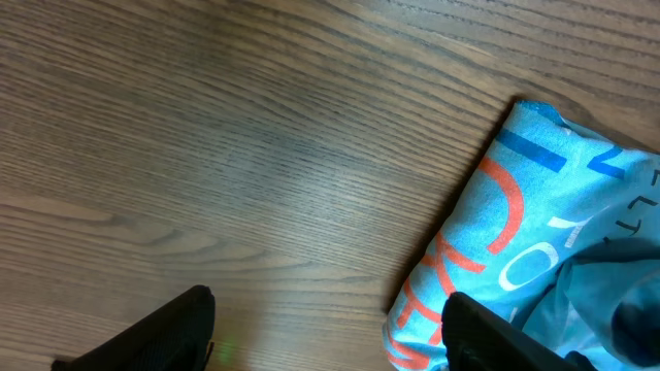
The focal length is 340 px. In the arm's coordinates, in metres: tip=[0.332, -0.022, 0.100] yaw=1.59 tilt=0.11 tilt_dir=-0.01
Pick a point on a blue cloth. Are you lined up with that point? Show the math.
Blue cloth: pixel (543, 246)
Where the gripper would land: (330, 142)
Offset right in the image ≈ 0.119 m
Offset up in the image ≈ -0.046 m
Image right, in the arm's axes = (cos(yaw), sin(yaw)) = (cos(1.59), sin(1.59)) = (-0.019, 1.000)
Image up, in the arm's axes = (-sin(yaw), cos(yaw)) = (-1.000, -0.019)
Move = offset right · image right + offset up · image up = 0.119 · (-0.019, 1.000) + (-0.046) · (-1.000, -0.019) = (0.044, 0.120) m
New position = tip + move = (0.332, -0.022) + (0.044, 0.120) = (0.376, 0.098) m
Length of the move = √(0.044² + 0.120²) = 0.128 m
Lined up (within 0.02 m)? 0.128 ≥ 0.02, so no
